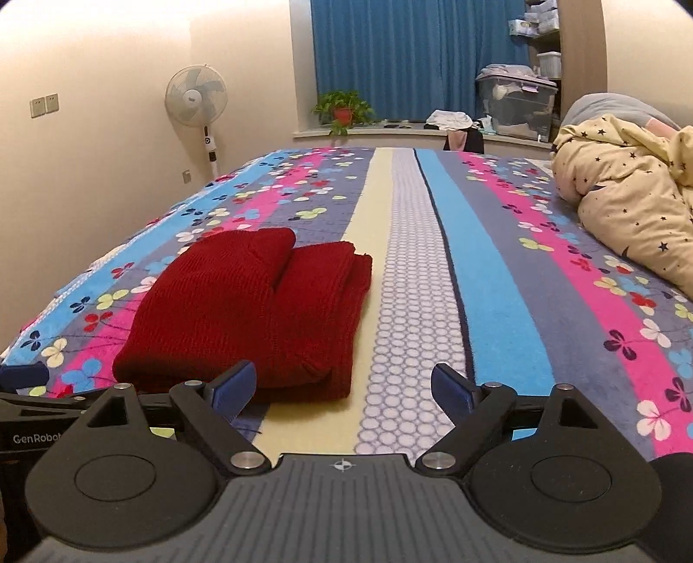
Operator: Which object lies further away from the lens, the point at (173, 241) or the point at (372, 83)? Reply in plain English.
Robot: The point at (372, 83), by depth.
Operator: The point at (206, 161) or the point at (262, 257): which one is nearer the camera? Reply in plain English.
Robot: That would be the point at (262, 257).
Operator: How much deeper does the point at (391, 98) sit in the image than the point at (189, 141) (metres)? Reply in plain English.
Robot: 0.41 m behind.
Operator: Is the point at (390, 84) nearer than 4 m to the camera or not?
Robot: Yes.
Operator: Say how far the point at (391, 98) is from the point at (372, 83). I need it in metres. Reply in plain English.
Robot: My estimate is 0.21 m.
Operator: The point at (390, 84) is how far from the point at (173, 241) (metres)? Reply in plain English.
Robot: About 2.39 m apart.
Operator: What is the direct line distance between the point at (189, 141) and the point at (262, 257) (metres)? Reply in plain English.
Robot: My estimate is 2.12 m.
